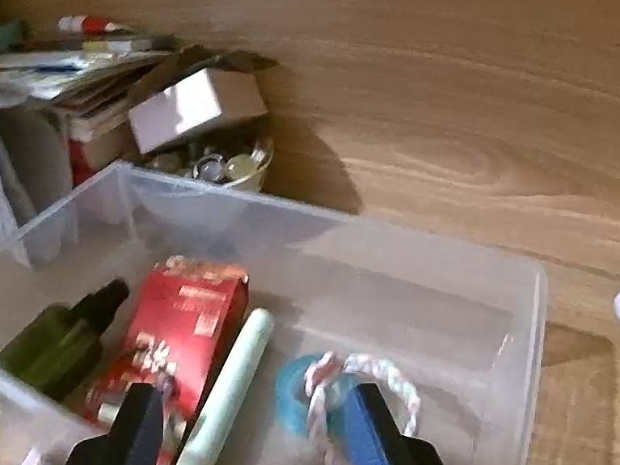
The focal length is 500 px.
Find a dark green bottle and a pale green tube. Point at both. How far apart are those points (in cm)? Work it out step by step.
Dark green bottle: at (54, 352), depth: about 24.7 cm
Pale green tube: at (202, 447), depth: about 21.3 cm
Difference across the image: about 9.0 cm
Depth difference = 24.7 - 21.3 = 3.4 cm
Straight-line distance = sqrt(difference across the image^2 + depth difference^2) = sqrt(9.0^2 + 3.4^2) = 9.6 cm
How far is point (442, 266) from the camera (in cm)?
22.9
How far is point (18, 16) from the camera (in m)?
0.42
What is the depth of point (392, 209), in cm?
36.5
